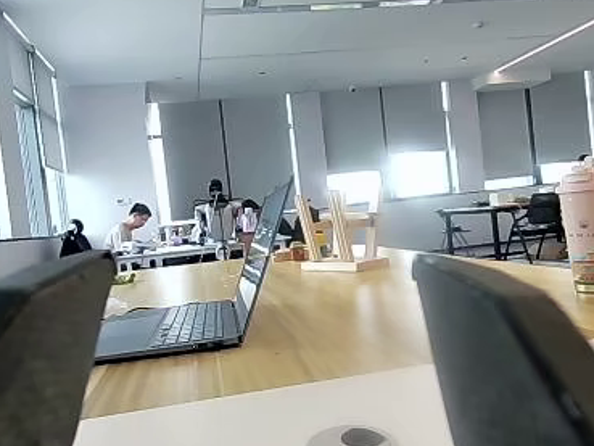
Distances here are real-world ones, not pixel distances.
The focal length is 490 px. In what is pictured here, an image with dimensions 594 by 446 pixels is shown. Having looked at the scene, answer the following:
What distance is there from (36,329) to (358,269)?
0.91m

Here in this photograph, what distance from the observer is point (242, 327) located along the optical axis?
0.58 m

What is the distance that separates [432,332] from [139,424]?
0.977 ft

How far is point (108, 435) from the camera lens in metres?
0.32

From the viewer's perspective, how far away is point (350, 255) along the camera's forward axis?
3.548 ft

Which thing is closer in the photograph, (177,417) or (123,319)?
(177,417)

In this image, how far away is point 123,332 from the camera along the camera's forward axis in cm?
64.2

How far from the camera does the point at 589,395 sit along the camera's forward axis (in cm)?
5.6

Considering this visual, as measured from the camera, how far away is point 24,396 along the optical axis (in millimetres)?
62

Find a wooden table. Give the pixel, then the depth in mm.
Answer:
(367,327), 564 mm

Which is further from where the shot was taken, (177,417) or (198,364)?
(198,364)

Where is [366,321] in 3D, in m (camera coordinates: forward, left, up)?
(0.594, -0.081, -0.117)

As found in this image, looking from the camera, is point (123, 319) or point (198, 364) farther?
point (123, 319)

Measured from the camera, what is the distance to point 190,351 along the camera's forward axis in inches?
21.53

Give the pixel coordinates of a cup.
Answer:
(593,229)

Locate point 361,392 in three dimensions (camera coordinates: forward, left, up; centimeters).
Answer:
(36.2, -4.6, -12.3)

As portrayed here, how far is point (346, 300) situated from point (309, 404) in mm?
376

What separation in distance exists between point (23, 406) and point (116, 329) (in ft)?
2.17

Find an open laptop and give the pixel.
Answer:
(203, 311)

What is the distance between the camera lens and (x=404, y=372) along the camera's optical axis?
39.1 centimetres
